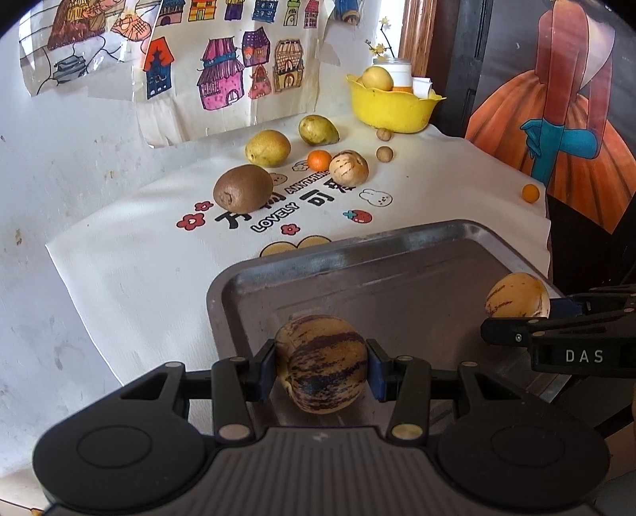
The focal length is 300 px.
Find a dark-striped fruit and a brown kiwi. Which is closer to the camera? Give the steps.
Dark-striped fruit: at (321, 363), depth ≈ 11.6 cm
Brown kiwi: at (243, 189), depth ≈ 27.4 cm
Depths: 11.6 < 27.4
Answer: dark-striped fruit
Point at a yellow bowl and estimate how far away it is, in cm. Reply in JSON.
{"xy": [392, 107], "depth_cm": 49.0}
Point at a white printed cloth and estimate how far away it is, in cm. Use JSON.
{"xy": [437, 187], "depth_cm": 39.7}
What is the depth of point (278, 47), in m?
0.377
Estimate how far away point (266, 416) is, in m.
0.152
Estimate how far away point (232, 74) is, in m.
0.348
